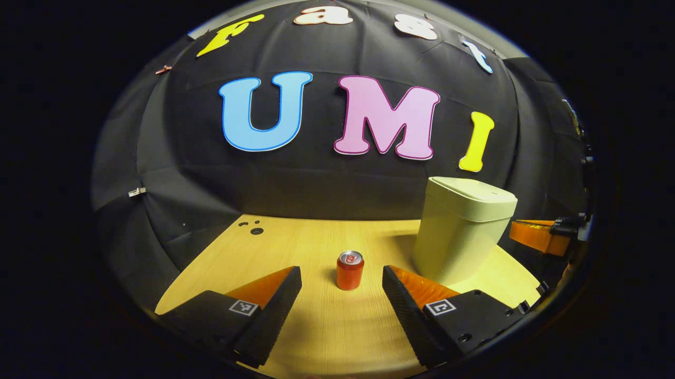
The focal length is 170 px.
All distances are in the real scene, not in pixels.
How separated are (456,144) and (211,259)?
95.0 cm

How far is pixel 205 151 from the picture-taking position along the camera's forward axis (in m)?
0.497

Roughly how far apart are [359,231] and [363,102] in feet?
1.707

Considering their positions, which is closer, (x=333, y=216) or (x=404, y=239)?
(x=404, y=239)

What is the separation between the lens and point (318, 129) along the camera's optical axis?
0.500 meters

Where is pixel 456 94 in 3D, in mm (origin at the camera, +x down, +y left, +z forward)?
(-419, -436, 390)

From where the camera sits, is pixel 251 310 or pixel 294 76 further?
pixel 294 76

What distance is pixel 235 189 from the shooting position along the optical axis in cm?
59.7

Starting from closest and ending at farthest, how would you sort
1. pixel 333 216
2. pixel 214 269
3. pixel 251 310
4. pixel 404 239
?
pixel 251 310 → pixel 214 269 → pixel 404 239 → pixel 333 216

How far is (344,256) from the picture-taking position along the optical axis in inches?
13.44

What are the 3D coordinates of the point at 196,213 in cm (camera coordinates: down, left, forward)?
(9.7, 64.2, 57.1)

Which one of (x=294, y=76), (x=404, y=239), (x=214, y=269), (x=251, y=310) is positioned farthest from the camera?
(x=404, y=239)

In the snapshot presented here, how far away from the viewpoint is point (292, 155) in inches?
21.20

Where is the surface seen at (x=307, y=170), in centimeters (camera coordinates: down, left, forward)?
(-9.8, 10.3, 56.9)

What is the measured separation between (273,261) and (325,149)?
43.1 cm

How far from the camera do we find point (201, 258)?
0.377 meters

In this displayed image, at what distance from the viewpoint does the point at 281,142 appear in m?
0.510

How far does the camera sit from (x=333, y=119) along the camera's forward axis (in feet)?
1.590

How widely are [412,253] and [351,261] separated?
0.265 m

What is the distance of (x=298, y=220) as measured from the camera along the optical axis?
69.2cm

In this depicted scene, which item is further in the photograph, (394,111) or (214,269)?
(394,111)

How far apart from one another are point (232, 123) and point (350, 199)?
0.545 m

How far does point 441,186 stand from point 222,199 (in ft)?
2.576
